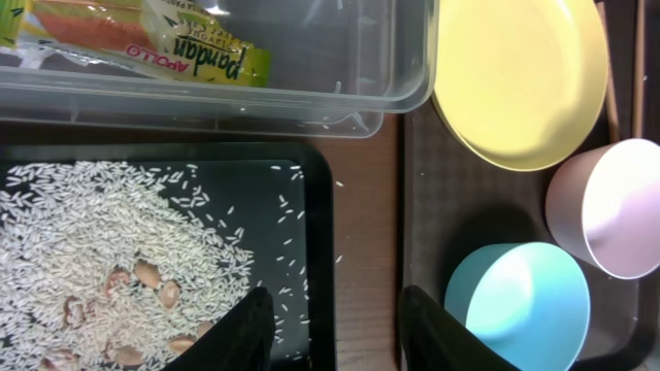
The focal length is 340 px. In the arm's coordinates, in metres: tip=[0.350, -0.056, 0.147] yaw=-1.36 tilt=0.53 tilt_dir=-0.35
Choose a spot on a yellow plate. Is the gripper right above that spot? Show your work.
Yellow plate: pixel (521, 76)
Where the gripper would land: (267, 229)
Error right in the image ≈ 0.223 m
Error up in the image ≈ 0.130 m
Image right, in the arm's axes = (cos(yaw), sin(yaw)) = (cos(-1.36), sin(-1.36)) = (0.209, -0.978)
Image up, in the arm's axes = (-sin(yaw), cos(yaw)) = (0.978, 0.209)
Move = error right × image right + error up × image up = 0.223 × (0.209, -0.978) + 0.130 × (0.978, 0.209) = (0.174, -0.191) m
New position = tip + move = (0.350, -0.056) + (0.174, -0.191) = (0.524, -0.247) m
Distance to move = √(0.174² + (-0.191)²) = 0.258 m
Lined up (within 0.02 m)? 0.258 ≥ 0.02, so no
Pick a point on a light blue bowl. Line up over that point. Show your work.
Light blue bowl: pixel (517, 298)
Where the gripper would land: (267, 229)
Error right in the image ≈ 0.222 m
Error up in the image ≈ -0.070 m
Image right, in the arm's axes = (cos(yaw), sin(yaw)) = (cos(-1.36), sin(-1.36)) = (0.209, -0.978)
Image up, in the arm's axes = (-sin(yaw), cos(yaw)) = (0.978, 0.209)
Move = error right × image right + error up × image up = 0.222 × (0.209, -0.978) + (-0.070) × (0.978, 0.209) = (-0.022, -0.232) m
New position = tip + move = (0.350, -0.056) + (-0.022, -0.232) = (0.328, -0.288) m
Distance to move = √((-0.022)² + (-0.232)²) = 0.233 m
Lined up before moving (within 0.02 m)? 0.233 ≥ 0.02, so no
